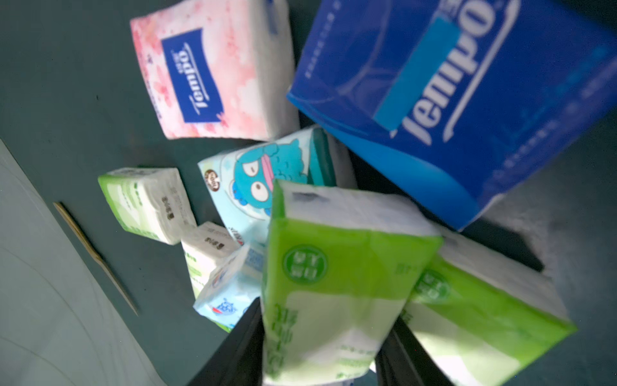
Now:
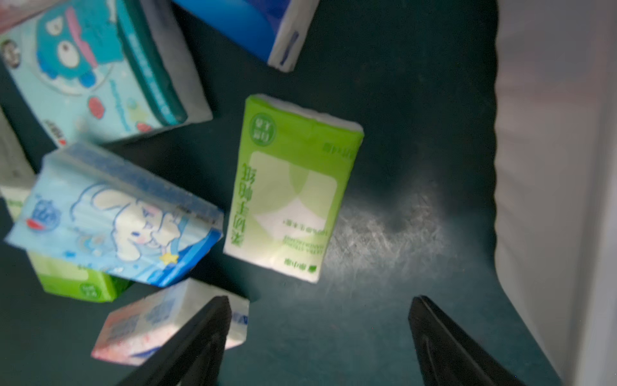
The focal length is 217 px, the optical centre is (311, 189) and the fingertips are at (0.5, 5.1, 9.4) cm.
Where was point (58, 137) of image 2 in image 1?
[237, 238]
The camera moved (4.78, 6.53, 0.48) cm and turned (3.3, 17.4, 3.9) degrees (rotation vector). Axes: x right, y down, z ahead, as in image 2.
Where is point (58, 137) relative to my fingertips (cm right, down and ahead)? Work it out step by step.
Match in image 1: (237, 238)
Lens distortion: small
Corrected for the turn = (237, 238) rotated by (-3.3, -17.4, -3.9) degrees = (155, 270)
Parallax in y = 270 - 137 = 133 px
Pixels from centre = 270 - 189 = 81 px
Depth = (focal length · move down - pixels from centre · move ahead) / parallax = (217 · 6.53 - 81 · 0.48) / 133 = (1417.01 - 38.88) / 133 = 1378.13 / 133 = 10.4 cm
Right of the camera = (x - centre x) · depth / focal length = (58 - 311) · 10.4 / 217 = -12.1 cm
Down from the camera = (y - centre y) · depth / focal length = (137 - 189) · 10.4 / 217 = -2.5 cm
Offset = (right, down, depth) - fingertips = (-12.1, -2.5, 10.4) - (0.5, 5.1, 9.4) = (-12.6, -7.6, 1.0) cm
Would the fingertips close on that exact spot? no
